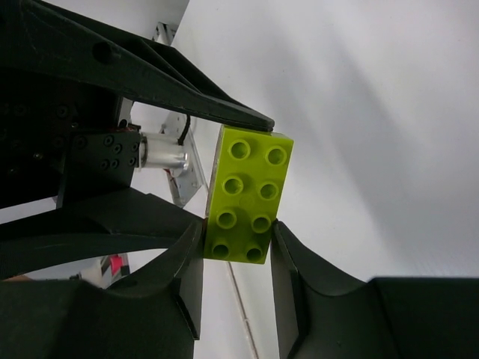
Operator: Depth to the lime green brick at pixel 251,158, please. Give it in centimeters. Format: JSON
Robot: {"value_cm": 13.1}
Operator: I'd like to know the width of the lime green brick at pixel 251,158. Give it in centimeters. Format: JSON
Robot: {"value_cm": 3.3}
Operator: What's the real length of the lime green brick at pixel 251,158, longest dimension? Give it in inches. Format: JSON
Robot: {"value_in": 2.4}
